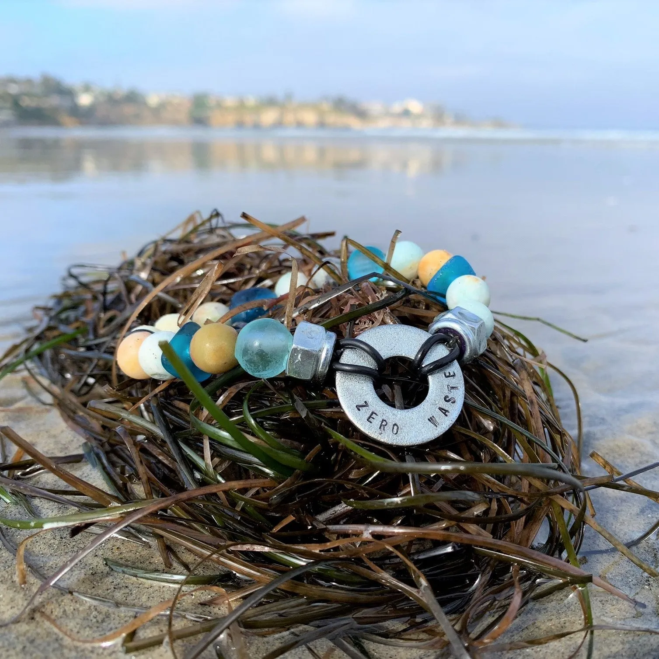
Operator: What size is the beaded bracelet at (340, 354) along its longest edge (cm)?
Robot: 6.9 cm.
Operator: What would you say the width of the metal washer pendant at (392, 417) is (cm)?
Robot: 2.3 cm.
Operator: What's the minimum gripper opening that fits around the silver hex nut at (310, 352) (cm)?
Robot: 1.0 cm.
Operator: How wide is the blue glass bead at (263, 347) where the fingers would close on it (cm)?
Robot: 1.1 cm.
